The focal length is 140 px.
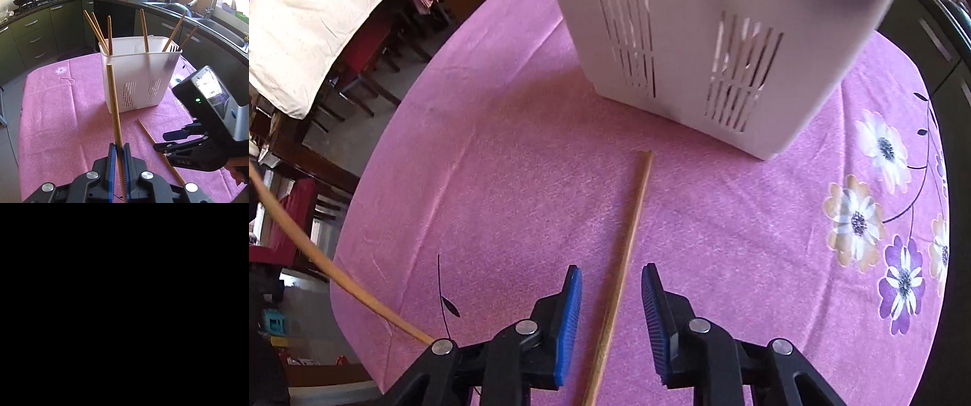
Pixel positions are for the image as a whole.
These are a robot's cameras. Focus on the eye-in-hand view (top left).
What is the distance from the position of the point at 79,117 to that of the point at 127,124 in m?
0.11

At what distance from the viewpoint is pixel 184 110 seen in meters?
0.35

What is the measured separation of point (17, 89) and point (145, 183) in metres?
1.81

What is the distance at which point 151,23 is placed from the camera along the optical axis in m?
0.88

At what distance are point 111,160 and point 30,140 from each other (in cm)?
27.3

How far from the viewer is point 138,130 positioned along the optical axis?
0.30 metres

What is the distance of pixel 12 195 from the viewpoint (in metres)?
0.64

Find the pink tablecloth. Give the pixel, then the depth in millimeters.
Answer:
(62,111), 324 millimeters

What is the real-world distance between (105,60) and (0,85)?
1826mm

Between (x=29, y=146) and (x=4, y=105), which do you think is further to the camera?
(x=4, y=105)

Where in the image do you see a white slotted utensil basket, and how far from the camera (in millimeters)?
[138,76], 252 millimeters

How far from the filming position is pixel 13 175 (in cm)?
74.9

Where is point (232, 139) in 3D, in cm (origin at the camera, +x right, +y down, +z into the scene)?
(10.9, 3.5, 10.8)

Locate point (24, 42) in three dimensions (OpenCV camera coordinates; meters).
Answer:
(-1.099, -0.688, 1.195)

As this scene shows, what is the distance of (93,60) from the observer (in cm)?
46.9

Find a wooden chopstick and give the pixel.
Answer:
[114, 104]

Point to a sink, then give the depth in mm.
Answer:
(223, 28), 803 mm

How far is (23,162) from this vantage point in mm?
228

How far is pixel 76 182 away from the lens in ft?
0.22

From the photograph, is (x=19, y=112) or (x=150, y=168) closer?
(x=150, y=168)

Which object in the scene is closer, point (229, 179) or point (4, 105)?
point (229, 179)
